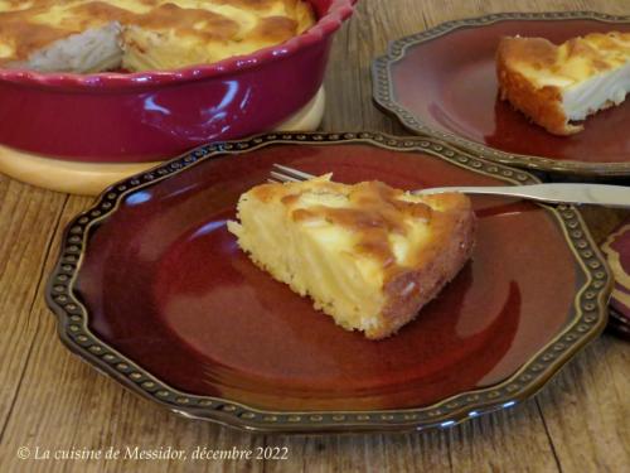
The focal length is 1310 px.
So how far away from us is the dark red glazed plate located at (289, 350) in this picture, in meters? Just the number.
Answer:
0.497
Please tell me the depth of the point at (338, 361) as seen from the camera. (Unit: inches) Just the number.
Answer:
19.4
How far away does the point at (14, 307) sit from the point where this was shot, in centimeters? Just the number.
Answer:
54.2
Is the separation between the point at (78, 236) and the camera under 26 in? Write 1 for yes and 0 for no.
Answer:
1
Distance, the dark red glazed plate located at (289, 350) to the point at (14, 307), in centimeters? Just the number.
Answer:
12.4
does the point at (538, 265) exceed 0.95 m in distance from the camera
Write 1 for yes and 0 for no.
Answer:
0
